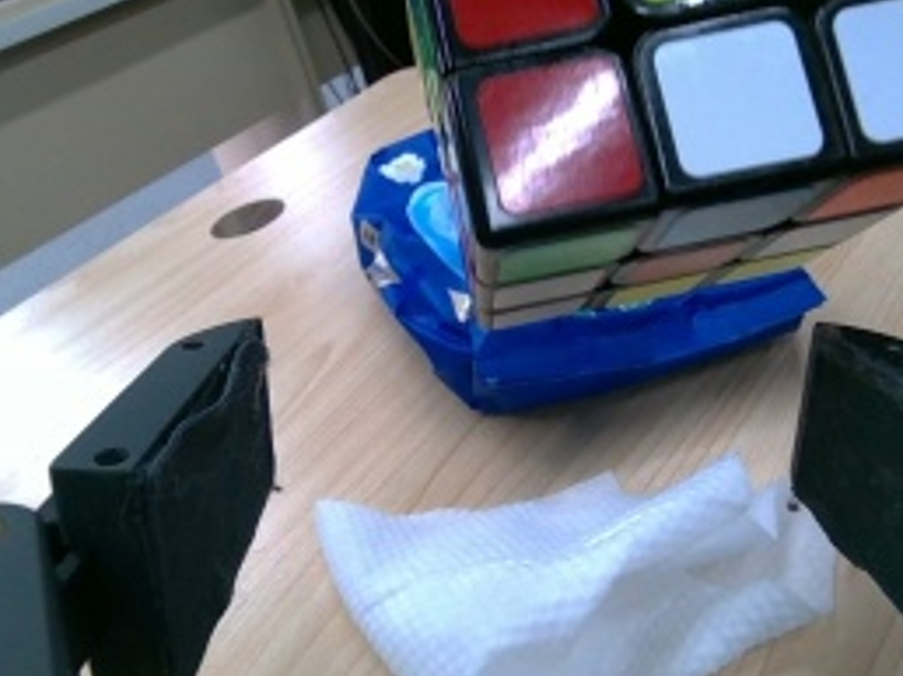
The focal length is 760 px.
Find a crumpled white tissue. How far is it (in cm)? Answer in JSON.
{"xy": [575, 590], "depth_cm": 17.0}
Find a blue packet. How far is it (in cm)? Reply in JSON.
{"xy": [628, 348], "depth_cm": 23.8}
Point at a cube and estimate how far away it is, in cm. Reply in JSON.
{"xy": [698, 96], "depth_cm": 9.2}
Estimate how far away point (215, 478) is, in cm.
8.2
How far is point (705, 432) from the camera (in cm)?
24.2
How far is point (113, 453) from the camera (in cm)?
7.0
